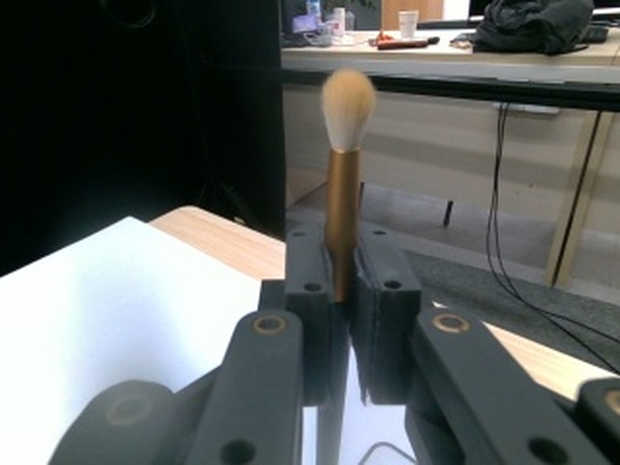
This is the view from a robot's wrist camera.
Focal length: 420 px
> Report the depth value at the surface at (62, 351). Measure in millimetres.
~403 mm
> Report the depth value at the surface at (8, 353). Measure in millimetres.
~406 mm
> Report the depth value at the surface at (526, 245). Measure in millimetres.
~1618 mm
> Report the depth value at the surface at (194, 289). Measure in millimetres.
~474 mm
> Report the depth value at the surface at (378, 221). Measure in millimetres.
~1941 mm
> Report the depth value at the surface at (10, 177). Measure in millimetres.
~1167 mm
